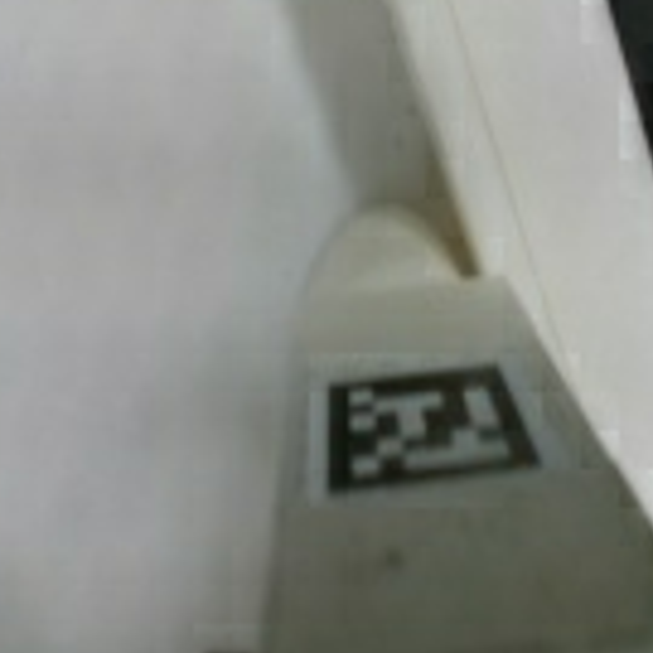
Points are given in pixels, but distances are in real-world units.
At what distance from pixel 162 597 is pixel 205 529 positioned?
0.037 ft

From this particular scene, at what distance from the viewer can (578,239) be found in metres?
0.115

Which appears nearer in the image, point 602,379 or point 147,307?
point 602,379

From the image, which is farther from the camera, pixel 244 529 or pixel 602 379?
pixel 244 529

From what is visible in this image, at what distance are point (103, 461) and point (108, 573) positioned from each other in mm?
12

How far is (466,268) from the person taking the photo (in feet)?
0.397

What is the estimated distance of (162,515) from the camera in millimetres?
147

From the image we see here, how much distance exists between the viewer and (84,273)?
5.49 inches

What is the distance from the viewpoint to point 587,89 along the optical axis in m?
0.111

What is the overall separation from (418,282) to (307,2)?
36 mm

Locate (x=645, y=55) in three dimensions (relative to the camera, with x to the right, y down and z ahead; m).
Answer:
(0.060, -0.029, 0.140)

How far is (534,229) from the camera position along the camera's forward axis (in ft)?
0.375

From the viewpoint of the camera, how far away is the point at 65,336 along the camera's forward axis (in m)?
0.141

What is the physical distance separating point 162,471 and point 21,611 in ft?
0.098

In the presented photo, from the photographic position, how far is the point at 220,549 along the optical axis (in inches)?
5.84

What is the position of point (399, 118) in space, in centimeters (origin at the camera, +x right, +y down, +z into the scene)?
(1.3, -2.1, 13.7)

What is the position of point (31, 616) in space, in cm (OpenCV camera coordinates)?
(-5.4, 3.0, 14.9)

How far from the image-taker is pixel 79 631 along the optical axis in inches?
5.88
